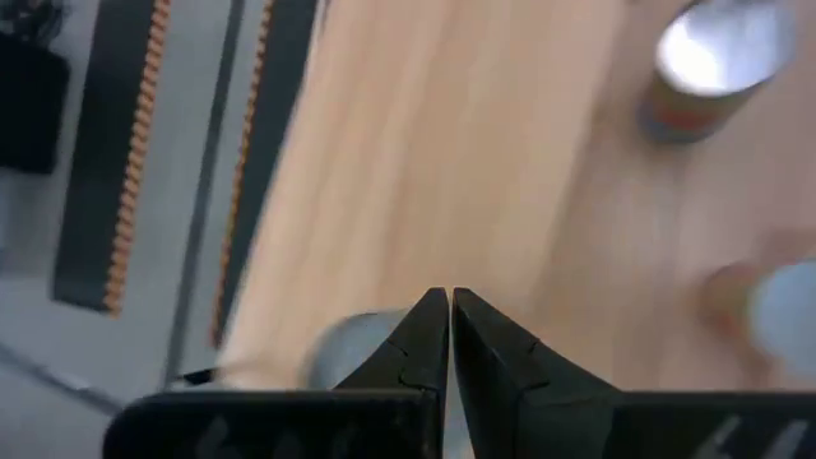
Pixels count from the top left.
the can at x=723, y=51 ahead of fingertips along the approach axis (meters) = 0.18
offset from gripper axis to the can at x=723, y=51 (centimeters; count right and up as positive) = (18, 7)
